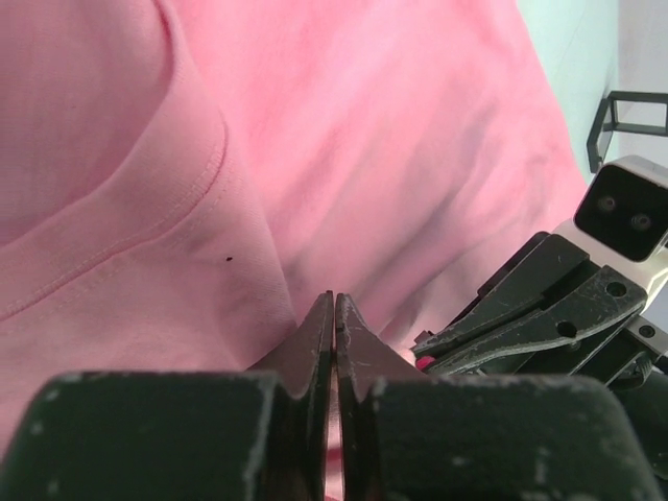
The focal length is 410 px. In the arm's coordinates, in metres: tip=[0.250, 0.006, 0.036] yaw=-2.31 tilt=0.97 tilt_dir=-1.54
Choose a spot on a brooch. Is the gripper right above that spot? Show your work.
Brooch: at (424, 361)
Going straight down, the gripper lands at: (289, 286)
Gap right in the image ≈ 0.018 m
Gap up in the image ≈ -0.021 m
Image right, in the arm's axes = (cos(yaw), sin(yaw)) = (cos(-2.31), sin(-2.31)) = (-0.674, -0.739)
Image up, in the arm's axes = (-sin(yaw), cos(yaw)) = (0.739, -0.674)
Move = gap right × image right + gap up × image up = 0.018 × (-0.674, -0.739) + (-0.021) × (0.739, -0.674) = (-0.028, 0.001) m
New position = tip + move = (0.250, 0.006) + (-0.028, 0.001) = (0.222, 0.007) m
Distance to move = √((-0.028)² + 0.001²) = 0.028 m
Lined up (within 0.02 m)? 0.028 ≥ 0.02, so no
